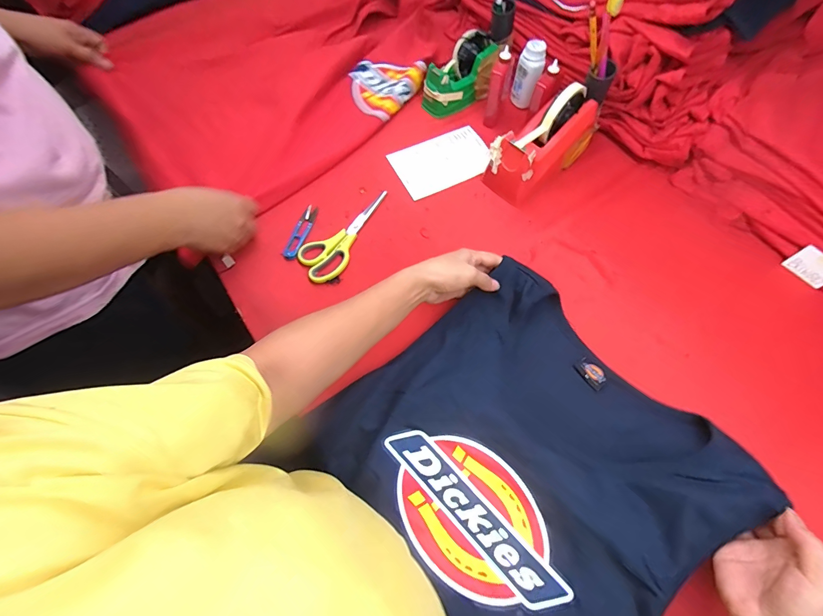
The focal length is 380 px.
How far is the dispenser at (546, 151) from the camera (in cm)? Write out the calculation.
Opposite edges: (488, 187), (597, 102)
Actual size ≈ 21.5 cm
Size in the image = sqrt((597 - 488)^2 + (187 - 102)^2) = 138 px
Depth = focal length * actual size / size in the image = 380 * 21.5 / 138 = 59.2 cm
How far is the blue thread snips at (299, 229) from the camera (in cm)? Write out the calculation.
Opposite edges: (314, 207), (287, 259)
Actual size ≈ 9.0 cm
Size in the image = sqrt((314 - 287)^2 + (259 - 207)^2) = 59 px
Depth = focal length * actual size / size in the image = 380 * 9.0 / 59 = 58.0 cm
